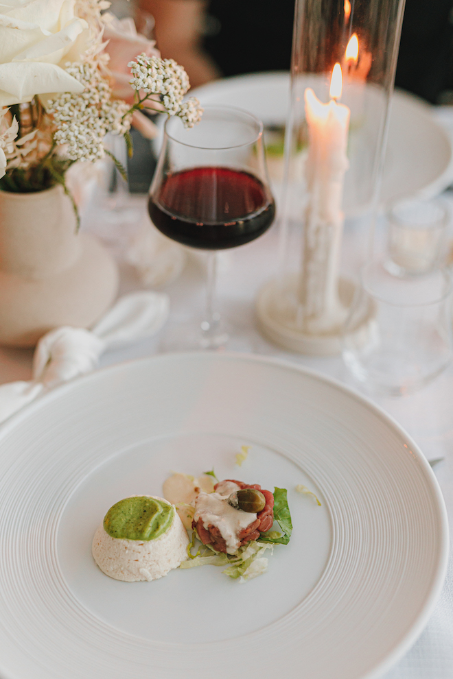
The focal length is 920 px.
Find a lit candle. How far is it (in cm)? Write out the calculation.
Position in the image: (324, 208)
Endpoints: (320, 331), (336, 64)
Apparent size = √((336 - 320)² + (331 - 64)²) = 267 px
Actual size ≈ 21.0 cm
Distance from the camera = focal length × actual size / apparent size = 920 × 21.0 / 267 = 72.4 cm
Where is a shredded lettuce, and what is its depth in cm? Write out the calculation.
Position in the image: (233, 562)
Endpoints: (187, 554), (267, 563)
Apparent size = √((267 - 187)² + (563 - 554)²) = 81 px
Actual size ≈ 5.1 cm
Distance from the camera = focal length × actual size / apparent size = 920 × 5.1 / 81 = 57.9 cm
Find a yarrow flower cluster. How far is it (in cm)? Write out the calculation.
Position in the image: (87, 114)
Endpoints: (84, 160), (92, 64)
Apparent size = √((92 - 84)² + (160 - 64)²) = 96 px
Actual size ≈ 6.5 cm
Distance from the camera = focal length × actual size / apparent size = 920 × 6.5 / 96 = 62.3 cm
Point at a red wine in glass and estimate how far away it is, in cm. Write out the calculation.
Position in the image: (211, 208)
Endpoints: (148, 205), (274, 209)
Apparent size = √((274 - 148)² + (209 - 205)²) = 126 px
Actual size ≈ 9.2 cm
Distance from the camera = focal length × actual size / apparent size = 920 × 9.2 / 126 = 67.2 cm
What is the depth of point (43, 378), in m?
0.701
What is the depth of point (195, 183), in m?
0.673
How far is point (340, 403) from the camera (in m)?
0.666
